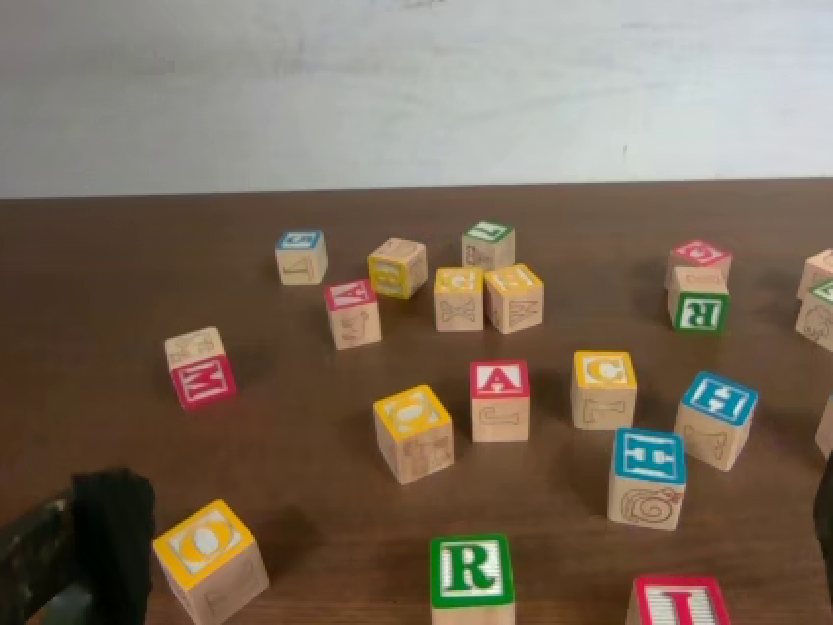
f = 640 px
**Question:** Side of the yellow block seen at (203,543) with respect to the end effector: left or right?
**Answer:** left

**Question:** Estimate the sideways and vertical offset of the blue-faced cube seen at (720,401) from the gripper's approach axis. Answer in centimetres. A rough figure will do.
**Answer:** right by 12 centimeters and down by 12 centimeters

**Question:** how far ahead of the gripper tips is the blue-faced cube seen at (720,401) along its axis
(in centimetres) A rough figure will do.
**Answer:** approximately 18 centimeters

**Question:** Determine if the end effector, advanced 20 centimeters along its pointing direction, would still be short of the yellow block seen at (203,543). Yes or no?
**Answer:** no

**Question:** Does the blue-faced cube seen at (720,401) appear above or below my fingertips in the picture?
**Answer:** above

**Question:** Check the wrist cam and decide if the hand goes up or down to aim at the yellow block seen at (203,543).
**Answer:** down

